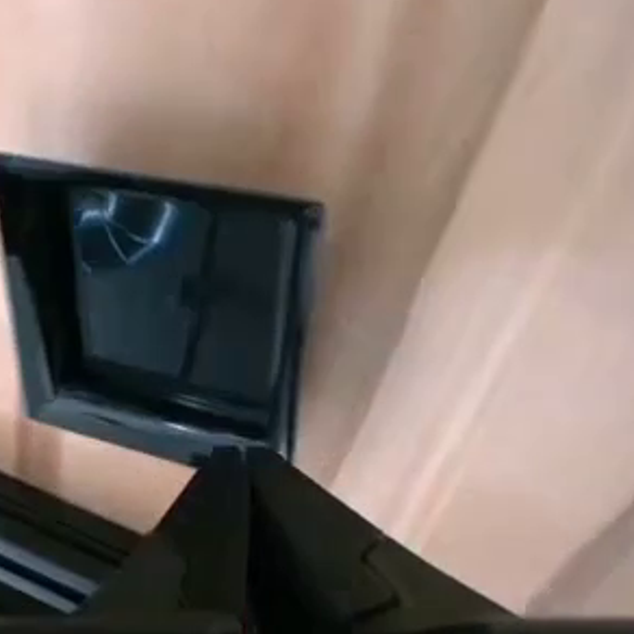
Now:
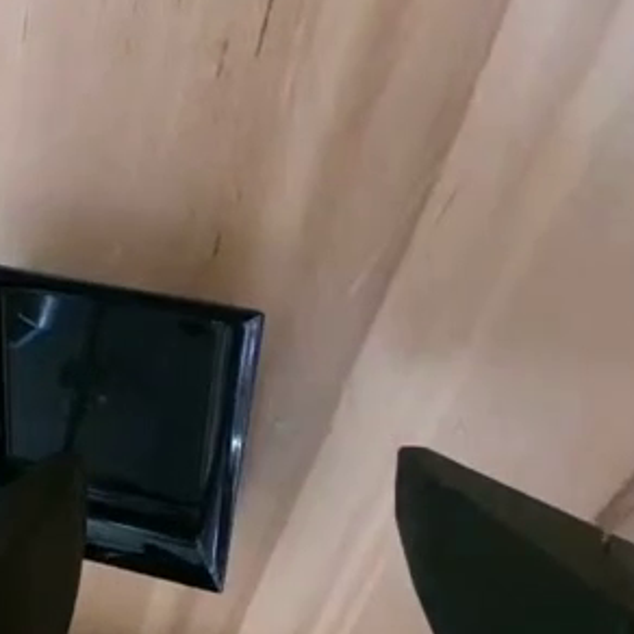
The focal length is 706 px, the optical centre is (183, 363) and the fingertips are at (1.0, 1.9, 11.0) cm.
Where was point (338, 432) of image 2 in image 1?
[415, 332]
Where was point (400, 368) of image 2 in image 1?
[482, 263]
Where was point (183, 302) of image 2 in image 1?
[247, 196]
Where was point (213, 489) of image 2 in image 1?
[281, 389]
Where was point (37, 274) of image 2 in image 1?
[105, 172]
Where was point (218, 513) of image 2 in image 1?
[285, 414]
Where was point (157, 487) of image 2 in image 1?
[240, 390]
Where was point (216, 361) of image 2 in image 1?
[282, 258]
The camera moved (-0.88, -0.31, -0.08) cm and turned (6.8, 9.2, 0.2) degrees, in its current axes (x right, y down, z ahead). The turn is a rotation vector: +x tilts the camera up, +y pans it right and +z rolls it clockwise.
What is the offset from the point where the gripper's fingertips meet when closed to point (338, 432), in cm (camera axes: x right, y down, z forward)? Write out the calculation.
Match in image 1: (415, 332)
Lens distortion: small
Without the rotation = (415, 332) rotated by (-6.8, -9.2, -0.2) degrees = (295, 415)
Disparity in x = 295 - 338 = -43 px
Pixels from centre = 295 - 183 = 112 px
Depth = (focal length · move right - pixels from centre · move ahead) / disparity = (706 · (-0.88) - 112 · (-0.08)) / (-43) = (-621.28 - (-8.96)) / (-43) = -612.32 / (-43) = 14.2 cm
Right of the camera = (x - centre x) · depth / focal length = (338 - 183) · 14.2 / 706 = 3.1 cm
Down from the camera = (y - centre y) · depth / focal length = (432 - 363) · 14.2 / 706 = 1.4 cm
Offset = (right, down, depth) - fingertips = (3.1, 1.4, 14.2) - (1.0, 1.9, 11.0) = (2.1, -0.5, 3.2) cm
Is that point where the fingertips would close? no
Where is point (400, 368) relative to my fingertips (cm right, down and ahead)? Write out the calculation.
Match in image 1: (482, 263)
Lens distortion: small
Without the rotation = (482, 263) rotated by (-6.8, -9.2, -0.2) degrees = (353, 350)
Disparity in x = 353 - 400 = -47 px
Pixels from centre = 353 - 183 = 170 px
Depth = (focal length · move right - pixels from centre · move ahead) / disparity = (706 · (-0.88) - 170 · (-0.08)) / (-47) = (-621.28 - (-13.6)) / (-47) = -607.68 / (-47) = 12.9 cm
Right of the camera = (x - centre x) · depth / focal length = (400 - 183) · 12.9 / 706 = 4.0 cm
Down from the camera = (y - centre y) · depth / focal length = (368 - 363) · 12.9 / 706 = 0.1 cm
Offset = (right, down, depth) - fingertips = (4.0, 0.1, 12.9) - (1.0, 1.9, 11.0) = (3.0, -1.8, 1.9) cm
Is that point where the fingertips would close? no
